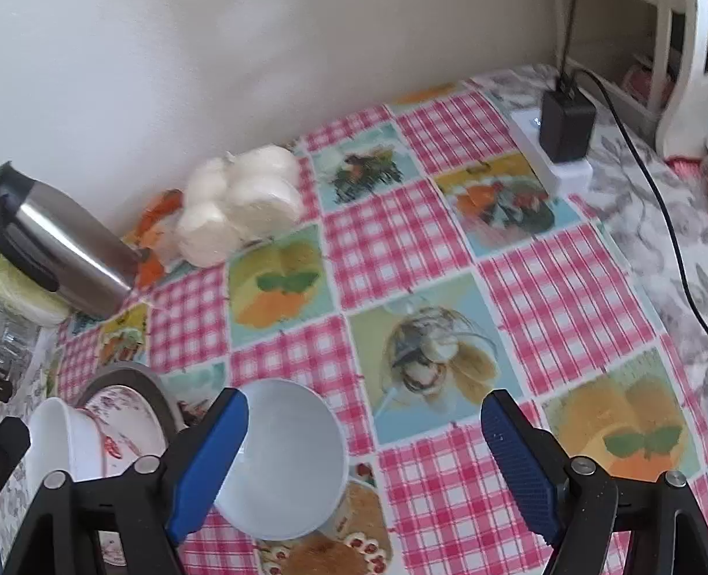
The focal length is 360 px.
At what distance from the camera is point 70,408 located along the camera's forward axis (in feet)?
0.667

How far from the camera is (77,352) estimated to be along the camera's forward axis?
42.7 centimetres

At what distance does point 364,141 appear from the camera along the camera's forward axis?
430 millimetres

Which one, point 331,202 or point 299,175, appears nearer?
point 331,202

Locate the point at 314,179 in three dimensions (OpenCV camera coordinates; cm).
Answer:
(-4.9, -13.3, 42.4)

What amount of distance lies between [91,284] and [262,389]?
34.5 cm

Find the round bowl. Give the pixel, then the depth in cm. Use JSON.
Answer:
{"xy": [292, 455], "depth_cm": 24.1}

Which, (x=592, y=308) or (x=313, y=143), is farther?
(x=313, y=143)

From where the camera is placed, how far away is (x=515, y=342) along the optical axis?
0.252 meters

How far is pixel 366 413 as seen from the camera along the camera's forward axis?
0.264m

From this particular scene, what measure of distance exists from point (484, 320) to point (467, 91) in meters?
0.331

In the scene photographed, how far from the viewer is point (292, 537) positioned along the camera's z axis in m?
0.179

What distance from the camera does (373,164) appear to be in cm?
40.4

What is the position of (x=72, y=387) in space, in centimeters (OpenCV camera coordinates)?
(-42.1, 14.5, 39.3)

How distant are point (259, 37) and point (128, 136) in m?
0.247

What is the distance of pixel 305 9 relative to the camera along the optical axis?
362mm

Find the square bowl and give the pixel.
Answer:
(60, 443)

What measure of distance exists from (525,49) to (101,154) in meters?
0.711

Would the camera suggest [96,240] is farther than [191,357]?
Yes
